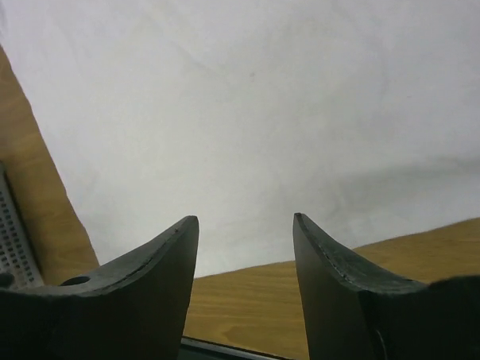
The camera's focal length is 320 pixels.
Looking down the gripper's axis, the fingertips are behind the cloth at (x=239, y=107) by 5 inches.
